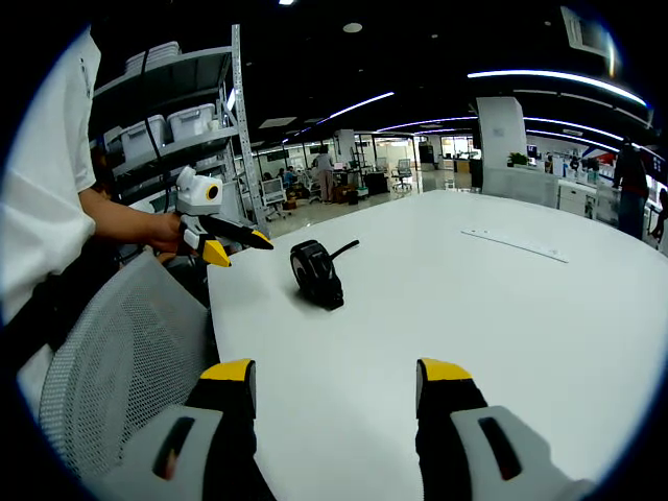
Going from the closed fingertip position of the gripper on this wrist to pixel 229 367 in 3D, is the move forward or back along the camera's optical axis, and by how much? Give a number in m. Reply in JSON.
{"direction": "back", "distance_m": 0.039}

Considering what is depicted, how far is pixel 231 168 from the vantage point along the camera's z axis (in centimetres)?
142.5

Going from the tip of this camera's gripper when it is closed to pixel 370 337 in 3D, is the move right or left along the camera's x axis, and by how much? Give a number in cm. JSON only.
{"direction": "right", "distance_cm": 3.5}

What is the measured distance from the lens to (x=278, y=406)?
6.84 inches

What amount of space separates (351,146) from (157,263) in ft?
19.112

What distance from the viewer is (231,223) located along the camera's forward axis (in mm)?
345

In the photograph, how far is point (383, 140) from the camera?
16.879ft

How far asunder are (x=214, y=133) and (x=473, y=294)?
1.160 metres

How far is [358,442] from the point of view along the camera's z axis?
13.3 centimetres

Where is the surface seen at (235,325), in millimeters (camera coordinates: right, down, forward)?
(-157, 104, 304)

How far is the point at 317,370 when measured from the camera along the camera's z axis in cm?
21.4

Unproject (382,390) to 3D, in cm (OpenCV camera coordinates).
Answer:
(4.3, 12.5, 17.8)

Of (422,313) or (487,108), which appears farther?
(487,108)

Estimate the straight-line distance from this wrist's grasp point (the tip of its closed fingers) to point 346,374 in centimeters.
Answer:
9.8

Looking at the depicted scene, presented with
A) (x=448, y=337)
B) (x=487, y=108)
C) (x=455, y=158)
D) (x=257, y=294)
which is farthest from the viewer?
(x=455, y=158)

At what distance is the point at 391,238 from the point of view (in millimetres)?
528

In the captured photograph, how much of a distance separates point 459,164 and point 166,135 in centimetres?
605.1

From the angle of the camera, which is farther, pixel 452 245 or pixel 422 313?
pixel 452 245

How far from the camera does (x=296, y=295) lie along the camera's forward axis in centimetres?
35.9

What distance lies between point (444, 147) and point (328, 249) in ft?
19.849

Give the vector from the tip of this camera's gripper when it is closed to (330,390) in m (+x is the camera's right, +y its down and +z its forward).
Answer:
(-0.011, 0.068, 0.062)

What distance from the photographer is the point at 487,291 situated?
0.273 meters

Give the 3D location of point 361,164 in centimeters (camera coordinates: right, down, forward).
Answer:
(62.7, -241.2, 532.0)

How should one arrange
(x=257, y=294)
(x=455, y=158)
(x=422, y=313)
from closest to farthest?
(x=422, y=313) → (x=257, y=294) → (x=455, y=158)

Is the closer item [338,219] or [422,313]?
[422,313]

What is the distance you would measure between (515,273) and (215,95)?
1.998m

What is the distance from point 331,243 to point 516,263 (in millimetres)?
432
